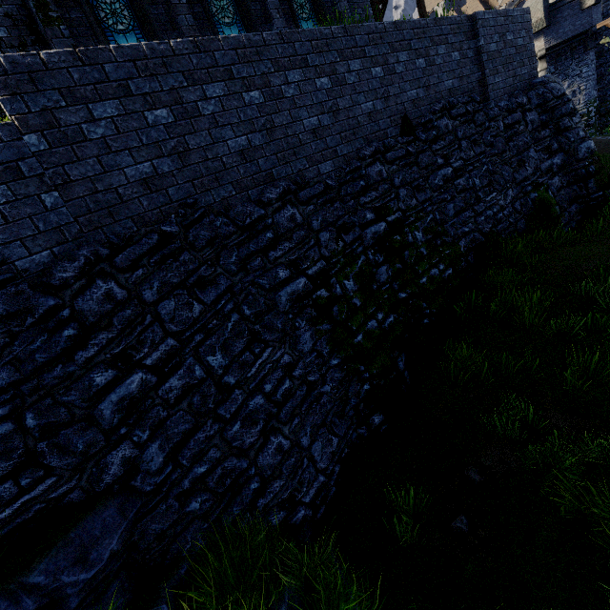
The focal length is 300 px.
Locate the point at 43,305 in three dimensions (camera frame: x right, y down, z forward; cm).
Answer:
(-292, 1, 340)

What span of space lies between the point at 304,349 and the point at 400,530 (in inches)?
114

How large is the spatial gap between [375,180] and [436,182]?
5.98 ft

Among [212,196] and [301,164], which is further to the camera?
[301,164]

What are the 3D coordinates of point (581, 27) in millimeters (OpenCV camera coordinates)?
(20170, -20240, 22219)

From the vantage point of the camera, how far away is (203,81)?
169 inches

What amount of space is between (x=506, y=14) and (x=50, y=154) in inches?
461

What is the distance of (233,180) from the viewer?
15.2 feet

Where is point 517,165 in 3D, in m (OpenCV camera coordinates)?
(6.07, -4.00, 8.73)

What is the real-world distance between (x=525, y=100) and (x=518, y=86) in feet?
1.71

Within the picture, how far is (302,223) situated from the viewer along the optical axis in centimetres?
517

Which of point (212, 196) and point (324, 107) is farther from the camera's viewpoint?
point (324, 107)

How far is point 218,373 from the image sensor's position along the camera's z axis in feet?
13.9

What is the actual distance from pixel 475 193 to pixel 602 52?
32514 mm

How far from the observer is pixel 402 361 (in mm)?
5832

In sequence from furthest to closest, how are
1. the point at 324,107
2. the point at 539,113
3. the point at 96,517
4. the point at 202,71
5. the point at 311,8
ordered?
the point at 311,8, the point at 539,113, the point at 324,107, the point at 202,71, the point at 96,517

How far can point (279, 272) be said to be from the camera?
190 inches

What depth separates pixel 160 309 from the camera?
3959 mm

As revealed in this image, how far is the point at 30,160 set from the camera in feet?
11.0

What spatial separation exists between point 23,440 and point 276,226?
13.3ft

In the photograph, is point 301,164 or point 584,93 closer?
point 301,164

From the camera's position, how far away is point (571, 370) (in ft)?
16.6

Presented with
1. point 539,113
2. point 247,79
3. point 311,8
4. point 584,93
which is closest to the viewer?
point 247,79
